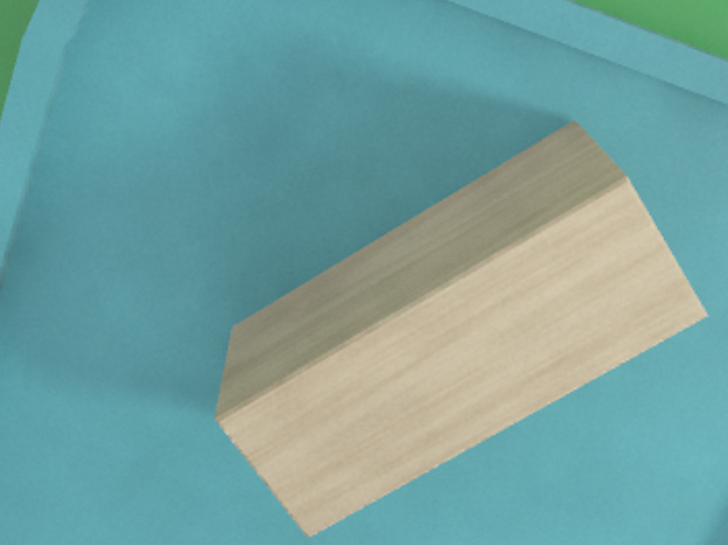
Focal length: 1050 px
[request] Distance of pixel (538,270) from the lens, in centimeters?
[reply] Pixel (538,270) sits about 16.5cm away.
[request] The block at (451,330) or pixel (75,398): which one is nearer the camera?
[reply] the block at (451,330)
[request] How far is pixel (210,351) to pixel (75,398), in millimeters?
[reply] It comes to 29mm.
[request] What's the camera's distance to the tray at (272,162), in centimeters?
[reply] The tray at (272,162) sits about 19.4cm away.
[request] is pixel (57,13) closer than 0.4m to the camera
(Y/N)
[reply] Y
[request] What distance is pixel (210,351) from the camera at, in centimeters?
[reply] It's roughly 20.8cm from the lens.
